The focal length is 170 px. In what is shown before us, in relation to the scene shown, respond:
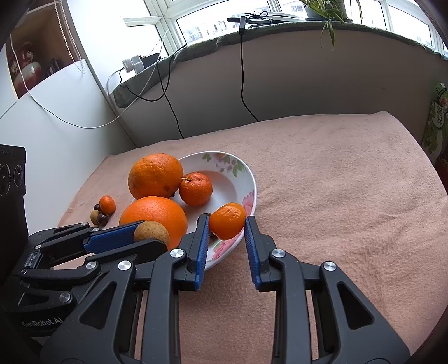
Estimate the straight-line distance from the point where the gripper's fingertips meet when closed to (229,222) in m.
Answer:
0.019

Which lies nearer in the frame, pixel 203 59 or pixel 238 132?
pixel 238 132

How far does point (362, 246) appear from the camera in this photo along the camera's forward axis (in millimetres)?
110

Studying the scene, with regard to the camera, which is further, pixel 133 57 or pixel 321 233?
pixel 133 57

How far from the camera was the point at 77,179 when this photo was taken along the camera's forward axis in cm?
39.3

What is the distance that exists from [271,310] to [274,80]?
1.428ft

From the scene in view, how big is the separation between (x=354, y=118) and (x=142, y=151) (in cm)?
48.1

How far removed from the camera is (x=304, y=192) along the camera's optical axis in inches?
7.07

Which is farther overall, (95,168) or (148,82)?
(95,168)

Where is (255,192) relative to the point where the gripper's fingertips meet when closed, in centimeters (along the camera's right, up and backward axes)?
(2.7, 2.1, -3.3)

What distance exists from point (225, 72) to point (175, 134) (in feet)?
0.866

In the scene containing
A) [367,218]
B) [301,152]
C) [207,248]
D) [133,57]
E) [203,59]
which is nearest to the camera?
[207,248]

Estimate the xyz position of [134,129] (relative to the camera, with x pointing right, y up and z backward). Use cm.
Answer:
(-34.7, 18.1, -57.5)

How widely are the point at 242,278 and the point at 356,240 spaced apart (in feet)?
0.372

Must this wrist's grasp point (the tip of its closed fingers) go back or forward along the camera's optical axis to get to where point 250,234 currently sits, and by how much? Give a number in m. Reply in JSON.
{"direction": "back", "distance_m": 0.033}

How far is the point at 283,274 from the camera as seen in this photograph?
63mm

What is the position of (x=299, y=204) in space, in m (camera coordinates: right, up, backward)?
(0.079, -0.029, -0.171)

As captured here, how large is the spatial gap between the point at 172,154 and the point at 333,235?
1.017ft

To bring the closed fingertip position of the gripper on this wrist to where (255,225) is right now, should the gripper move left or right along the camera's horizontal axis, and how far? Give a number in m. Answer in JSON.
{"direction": "right", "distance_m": 0.018}

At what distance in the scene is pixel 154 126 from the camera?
53.9 centimetres

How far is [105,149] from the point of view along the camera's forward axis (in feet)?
1.657

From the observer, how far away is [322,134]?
0.777ft

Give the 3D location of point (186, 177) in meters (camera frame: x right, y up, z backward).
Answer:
(-0.046, -0.002, -0.204)

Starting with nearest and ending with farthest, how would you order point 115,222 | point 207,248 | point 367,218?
point 207,248 → point 367,218 → point 115,222

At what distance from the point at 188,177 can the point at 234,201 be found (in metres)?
0.062

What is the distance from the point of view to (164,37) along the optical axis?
2.724 ft

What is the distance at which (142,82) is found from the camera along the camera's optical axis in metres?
0.427
